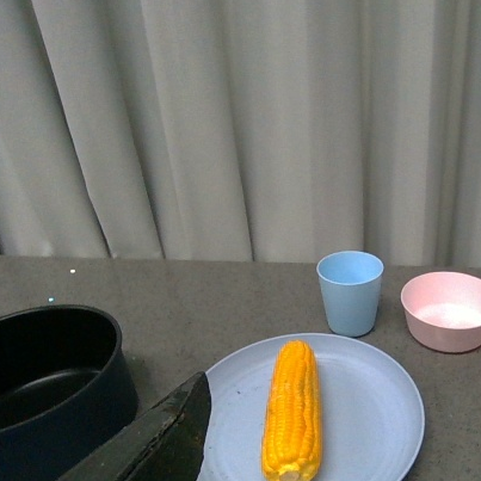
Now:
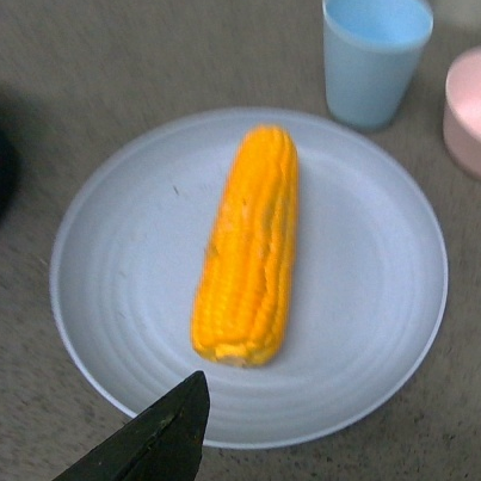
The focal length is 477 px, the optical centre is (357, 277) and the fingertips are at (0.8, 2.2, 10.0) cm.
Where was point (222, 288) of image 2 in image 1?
[279, 429]
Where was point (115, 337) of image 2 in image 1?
out of view
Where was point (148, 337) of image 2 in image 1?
out of view
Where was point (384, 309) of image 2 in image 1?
[387, 440]
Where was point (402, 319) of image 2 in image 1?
[400, 443]
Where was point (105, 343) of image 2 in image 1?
out of view
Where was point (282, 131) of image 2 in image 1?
[303, 342]
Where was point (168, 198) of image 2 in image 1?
[234, 398]
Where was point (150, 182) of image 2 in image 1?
[222, 389]
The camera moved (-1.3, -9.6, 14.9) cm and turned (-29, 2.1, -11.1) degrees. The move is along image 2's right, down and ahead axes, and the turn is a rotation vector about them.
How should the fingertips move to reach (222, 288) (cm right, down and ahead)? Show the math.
Match in image 1: (279, 429)
Lens distortion: small
Corrected for the turn = (279, 429) rotated by (29, -2.1, 11.1) degrees = (259, 164)
Parallax in y = 164 - 288 = -124 px
Pixels from centre = 164 - 277 = -113 px
Depth = (focal length * move down - pixels from centre * move ahead) / parallax = (477 * (-9.6) - (-113) * 14.9) / (-124) = (-4579.2 - (-1683.7)) / (-124) = -2895.5 / (-124) = 23.4 cm
Right of the camera = (x - centre x) * depth / focal length = (222 - 357) * 23.4 / 477 = -6.6 cm
Down from the camera = (y - centre y) * depth / focal length = (288 - 277) * 23.4 / 477 = 0.5 cm
Offset = (right, down, depth) - fingertips = (-6.6, 0.5, 23.4) - (0.8, 2.2, 10.0) = (-7.4, -1.7, 13.4) cm
Would closing now pinch that exact spot? no
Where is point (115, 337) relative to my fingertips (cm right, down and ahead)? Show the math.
Match in image 1: out of view, so can't triangulate
Depth by eye ~ 26.0 cm
Right of the camera = (x - centre x) * depth / focal length = (115 - 357) * 26.0 / 477 = -13.2 cm
Down from the camera = (y - centre y) * depth / focal length = (337 - 277) * 26.0 / 477 = 3.3 cm
Offset = (right, down, depth) - fingertips = (-13.2, 3.3, 26.0) - (0.8, 2.2, 10.0) = (-14.0, 1.1, 16.0) cm
Would closing now pinch that exact spot? no
